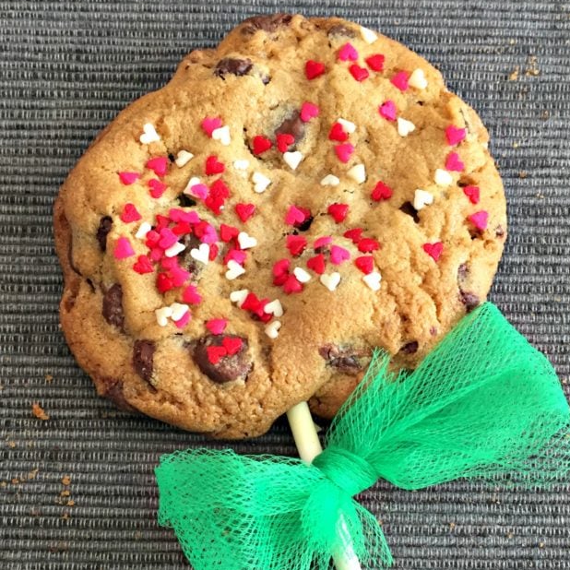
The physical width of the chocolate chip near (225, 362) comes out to 0.5 inches.
